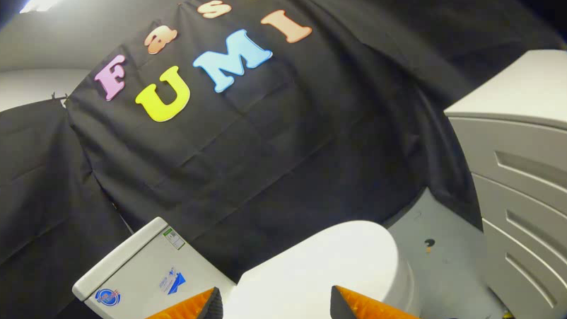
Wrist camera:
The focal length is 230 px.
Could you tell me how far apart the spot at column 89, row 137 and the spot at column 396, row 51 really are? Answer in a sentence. A straight line from the spot at column 89, row 137 to the spot at column 396, row 51 would be 1.774 m long.
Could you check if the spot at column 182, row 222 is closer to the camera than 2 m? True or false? True.
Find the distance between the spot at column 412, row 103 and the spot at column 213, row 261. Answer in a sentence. The estimated distance from the spot at column 213, row 261 to the spot at column 412, row 103 is 1.370 m.
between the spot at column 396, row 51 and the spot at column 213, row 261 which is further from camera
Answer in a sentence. Of the spot at column 396, row 51 and the spot at column 213, row 261, the one sitting further away is the spot at column 213, row 261.
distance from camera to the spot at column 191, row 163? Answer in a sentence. The spot at column 191, row 163 is at a depth of 1.109 m.
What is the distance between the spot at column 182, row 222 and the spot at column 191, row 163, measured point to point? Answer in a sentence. The segment joining the spot at column 182, row 222 and the spot at column 191, row 163 has a length of 0.356 m.
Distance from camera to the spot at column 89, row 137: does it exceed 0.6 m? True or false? True.
